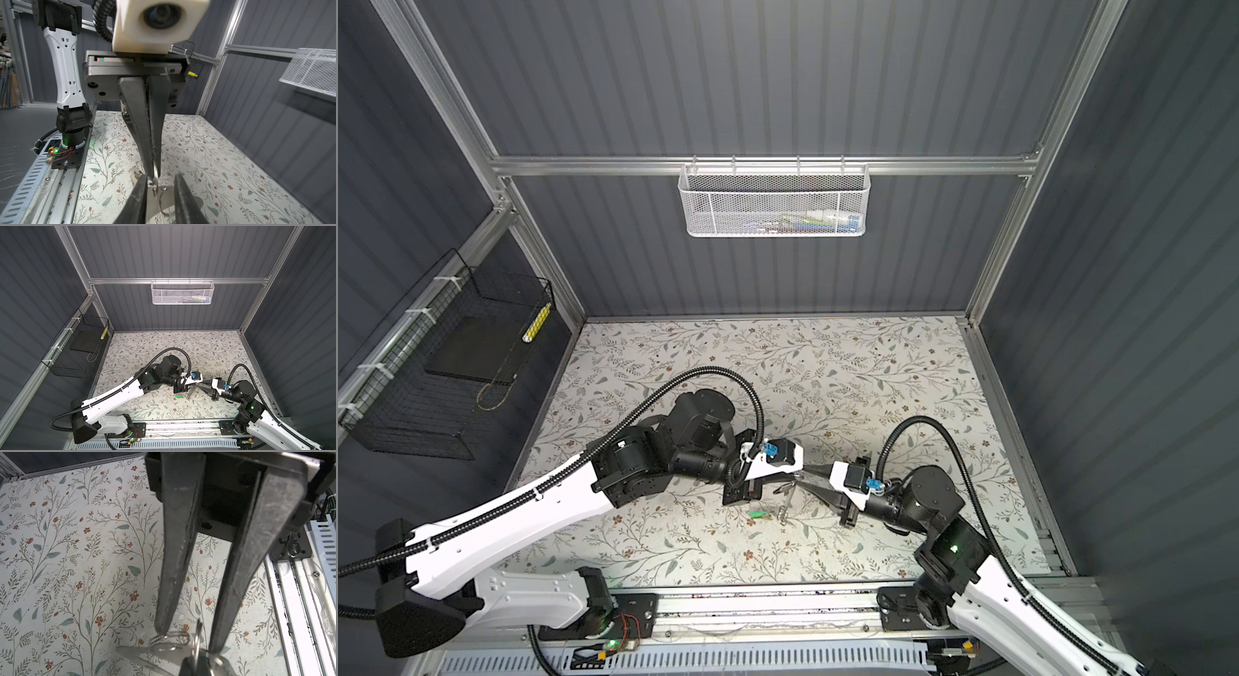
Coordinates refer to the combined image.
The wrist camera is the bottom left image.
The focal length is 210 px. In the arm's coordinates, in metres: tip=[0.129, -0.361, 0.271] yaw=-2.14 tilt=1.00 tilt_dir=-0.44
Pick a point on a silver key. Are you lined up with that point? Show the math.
Silver key: pixel (138, 653)
Going straight down, the gripper lands at: (225, 674)
Error right in the image ≈ -0.142 m
Error up in the image ≈ 0.030 m
Image right, in the arm's axes = (cos(yaw), sin(yaw)) = (cos(-2.14), sin(-2.14)) = (-0.539, -0.842)
Image up, in the arm's axes = (-sin(yaw), cos(yaw)) = (0.842, -0.539)
Move = error right · image right + error up · image up = -0.142 · (-0.539, -0.842) + 0.030 · (0.842, -0.539) = (0.102, 0.103) m
Target = tip + move = (0.129, -0.361) + (0.102, 0.103) = (0.231, -0.258) m
Length of the move = √(0.102² + 0.103²) = 0.145 m
Lined up (within 0.02 m)? 0.145 ≥ 0.02, so no
